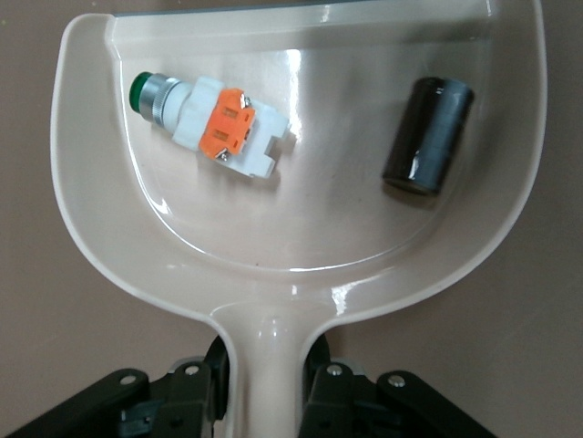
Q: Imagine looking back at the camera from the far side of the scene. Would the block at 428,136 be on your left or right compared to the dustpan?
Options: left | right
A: left
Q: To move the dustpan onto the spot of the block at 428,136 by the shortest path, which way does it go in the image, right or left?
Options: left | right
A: right
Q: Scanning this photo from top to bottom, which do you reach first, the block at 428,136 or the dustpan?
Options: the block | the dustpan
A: the block
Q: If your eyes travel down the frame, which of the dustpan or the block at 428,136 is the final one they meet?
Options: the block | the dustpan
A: the dustpan
